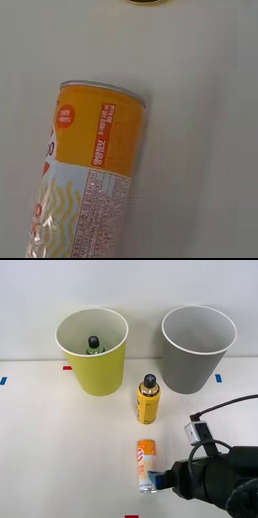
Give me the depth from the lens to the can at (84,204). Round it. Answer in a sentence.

From the lens, the can at (84,204) is about 19 cm away.

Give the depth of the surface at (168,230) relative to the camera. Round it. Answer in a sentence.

Seen from the camera, the surface at (168,230) lies at a depth of 22 cm.

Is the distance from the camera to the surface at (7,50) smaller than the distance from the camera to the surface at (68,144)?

No.

